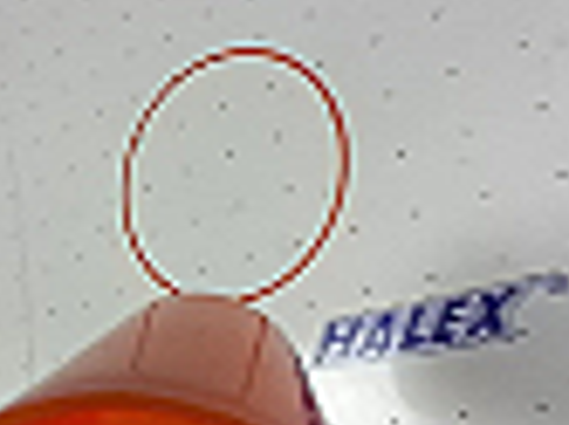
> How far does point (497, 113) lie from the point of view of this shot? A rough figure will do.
Around 0.24 metres.
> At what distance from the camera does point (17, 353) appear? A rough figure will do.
It's 0.35 metres away.
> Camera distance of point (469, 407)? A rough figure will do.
Roughly 0.23 metres from the viewpoint.
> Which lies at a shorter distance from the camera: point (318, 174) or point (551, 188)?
Closer: point (551, 188)
